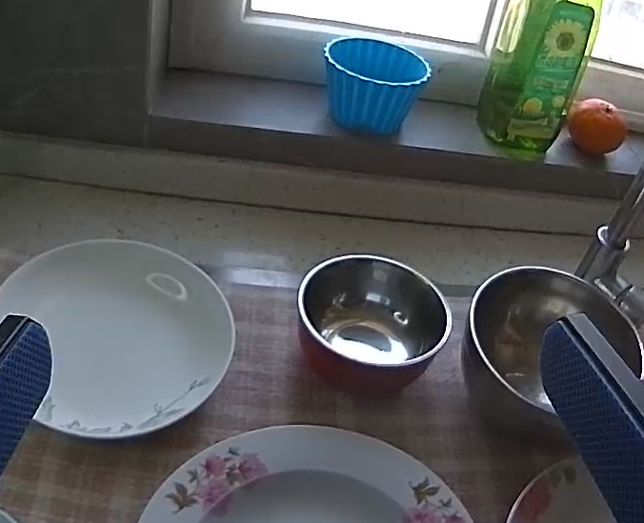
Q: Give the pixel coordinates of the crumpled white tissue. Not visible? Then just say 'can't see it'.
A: can't see it
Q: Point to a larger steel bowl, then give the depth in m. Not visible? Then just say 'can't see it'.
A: column 509, row 344, 0.432 m
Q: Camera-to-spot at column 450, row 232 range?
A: 0.640 m.
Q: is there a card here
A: No.
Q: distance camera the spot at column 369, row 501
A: 0.354 m.
